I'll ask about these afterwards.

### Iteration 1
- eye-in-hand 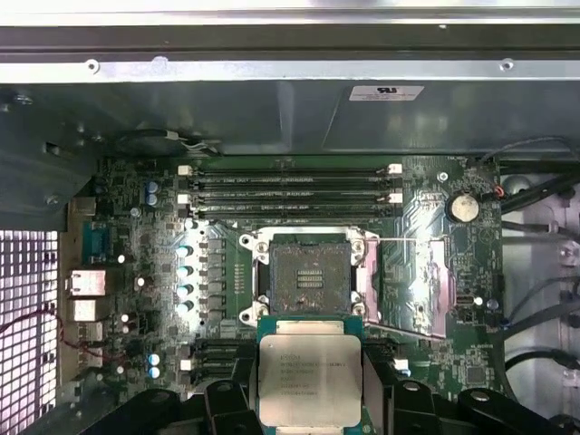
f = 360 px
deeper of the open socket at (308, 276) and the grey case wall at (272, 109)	The open socket.

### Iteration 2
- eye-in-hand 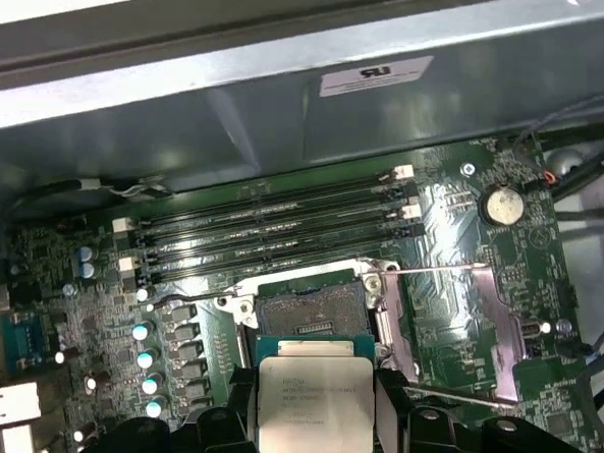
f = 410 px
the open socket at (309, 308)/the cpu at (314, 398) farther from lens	The open socket.
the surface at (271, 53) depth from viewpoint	7.5 cm.
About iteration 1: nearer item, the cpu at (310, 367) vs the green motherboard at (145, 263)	The cpu.
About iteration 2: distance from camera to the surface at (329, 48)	7.6 cm.
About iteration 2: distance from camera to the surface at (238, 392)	13.3 cm.
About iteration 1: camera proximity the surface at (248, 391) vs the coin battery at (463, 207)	The surface at (248, 391).
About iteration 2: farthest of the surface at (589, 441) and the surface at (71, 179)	The surface at (589, 441).
